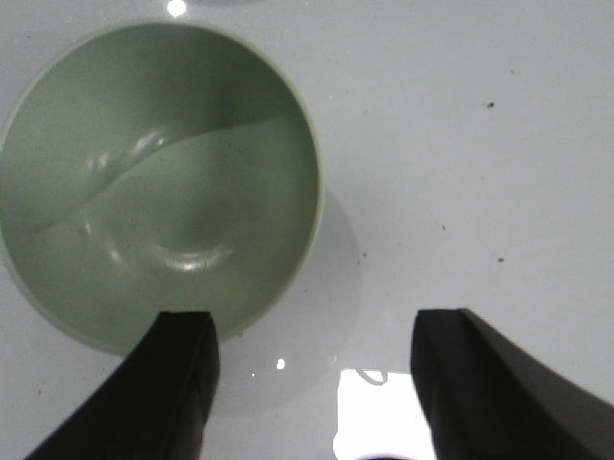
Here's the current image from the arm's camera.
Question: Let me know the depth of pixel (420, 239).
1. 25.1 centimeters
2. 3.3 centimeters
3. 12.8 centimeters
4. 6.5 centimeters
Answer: 1.

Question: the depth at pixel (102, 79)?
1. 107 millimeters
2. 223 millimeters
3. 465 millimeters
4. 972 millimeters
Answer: 2.

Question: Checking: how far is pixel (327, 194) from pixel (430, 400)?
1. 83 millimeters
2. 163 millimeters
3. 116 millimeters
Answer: 2.

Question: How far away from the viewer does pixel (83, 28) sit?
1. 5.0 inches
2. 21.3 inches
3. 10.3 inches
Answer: 3.

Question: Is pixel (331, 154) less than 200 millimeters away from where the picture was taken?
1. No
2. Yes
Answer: 1.

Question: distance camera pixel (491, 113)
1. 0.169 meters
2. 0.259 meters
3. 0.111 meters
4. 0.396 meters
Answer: 2.

